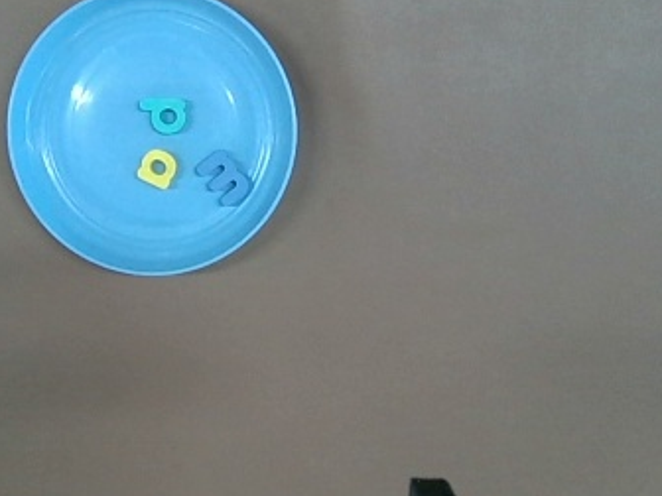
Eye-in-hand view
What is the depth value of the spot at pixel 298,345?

The spot at pixel 298,345 sits about 56.1 centimeters away.

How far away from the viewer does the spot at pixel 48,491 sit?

Roughly 56.4 centimeters.

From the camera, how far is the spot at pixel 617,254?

Maybe 56.9 centimeters.

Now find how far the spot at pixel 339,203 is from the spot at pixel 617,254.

About 20.0 centimeters, straight-line.

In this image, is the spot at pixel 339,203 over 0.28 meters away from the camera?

yes

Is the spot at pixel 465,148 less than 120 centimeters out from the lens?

yes

